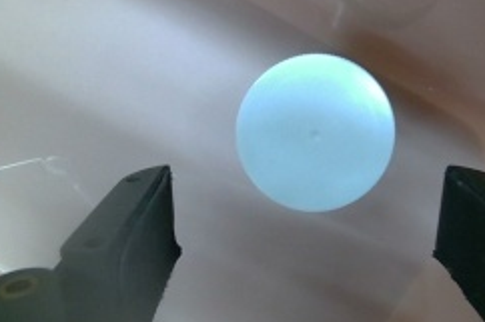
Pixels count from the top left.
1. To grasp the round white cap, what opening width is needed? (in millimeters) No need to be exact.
40 millimetres
